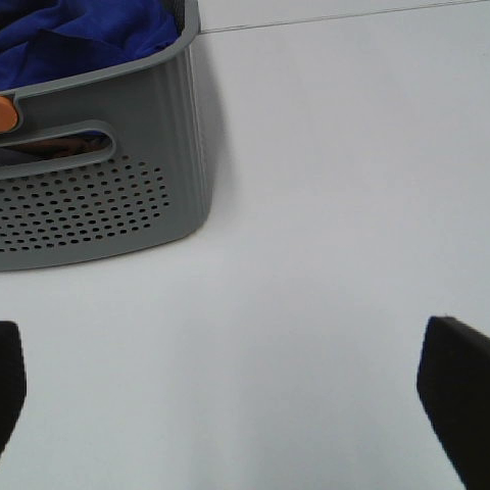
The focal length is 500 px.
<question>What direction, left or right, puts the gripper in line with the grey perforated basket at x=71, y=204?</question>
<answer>Left, judging by the image.</answer>
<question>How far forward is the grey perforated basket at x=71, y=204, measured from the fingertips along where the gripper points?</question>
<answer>Approx. 10.5 inches.</answer>
